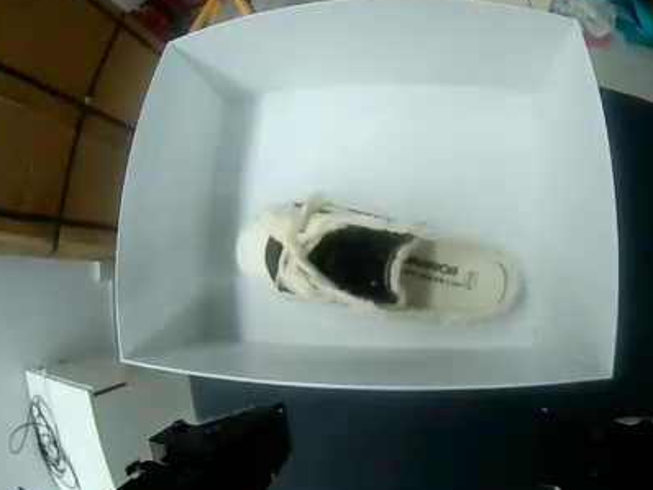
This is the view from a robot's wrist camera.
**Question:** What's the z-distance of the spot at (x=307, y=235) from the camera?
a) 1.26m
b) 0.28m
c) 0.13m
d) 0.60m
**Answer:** b)

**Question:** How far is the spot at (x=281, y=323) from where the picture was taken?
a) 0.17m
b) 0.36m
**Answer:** b)

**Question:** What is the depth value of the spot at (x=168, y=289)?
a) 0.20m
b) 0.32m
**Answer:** b)

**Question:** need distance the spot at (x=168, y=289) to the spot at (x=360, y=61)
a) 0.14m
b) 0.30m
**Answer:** b)

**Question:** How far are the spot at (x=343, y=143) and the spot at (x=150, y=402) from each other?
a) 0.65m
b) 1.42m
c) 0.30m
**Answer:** b)

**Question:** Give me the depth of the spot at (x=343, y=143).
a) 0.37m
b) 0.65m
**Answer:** a)

